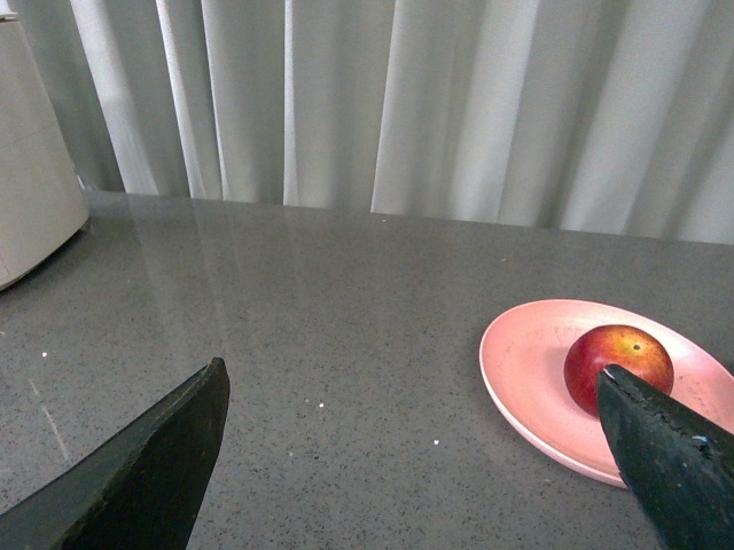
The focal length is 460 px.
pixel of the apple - (614, 354)
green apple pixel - Can't see any green apple.
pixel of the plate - (522, 361)
